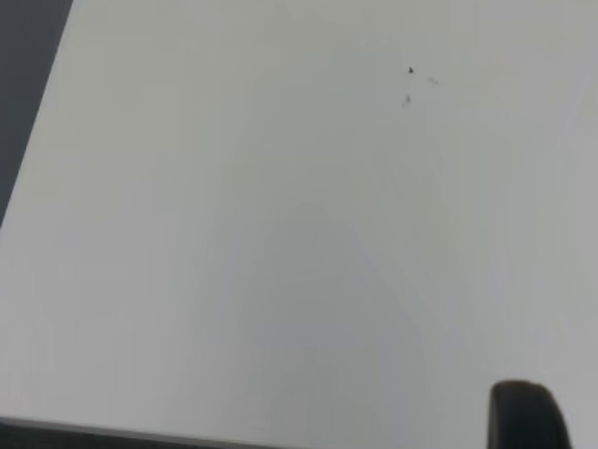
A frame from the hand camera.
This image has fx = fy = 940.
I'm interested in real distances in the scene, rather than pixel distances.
Measured point to point, the spot at 264,357 and the spot at 17,348 are 13.0 cm apart.
The z-distance from the camera to the spot at 364,348 is 48.9 cm.
The distance from the spot at 364,348 to the spot at 144,426 is 11.7 cm.
Measured in 3D, the distance from the spot at 289,278 to the spot at 75,195 is 13.6 cm.
The camera depth at the spot at 289,278 is 51.2 cm.
